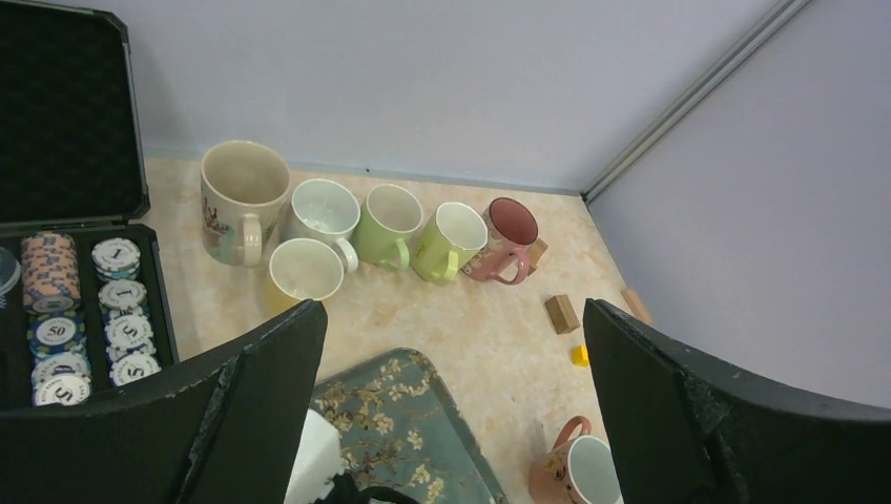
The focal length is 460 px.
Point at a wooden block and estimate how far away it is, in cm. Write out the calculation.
Pixel: (558, 305)
Edge pixels: (554, 296), (569, 331)
Size in pixels = √((569 − 554)² + (331 − 296)²) = 38 px
Actual size ≈ 6.2 cm
Distance from the camera = focal length × actual size / size in pixels = 460 × 6.2 / 38 = 75.1 cm
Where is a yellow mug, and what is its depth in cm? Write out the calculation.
Pixel: (453, 240)
Edge pixels: (418, 272), (475, 211)
Size in pixels = √((475 − 418)² + (272 − 211)²) = 83 px
Actual size ≈ 12.4 cm
Distance from the camera = focal length × actual size / size in pixels = 460 × 12.4 / 83 = 68.7 cm
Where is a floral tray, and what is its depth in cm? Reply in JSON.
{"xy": [410, 452], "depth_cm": 54.0}
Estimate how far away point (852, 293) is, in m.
0.67
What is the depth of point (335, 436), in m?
0.30
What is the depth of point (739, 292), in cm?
80.9
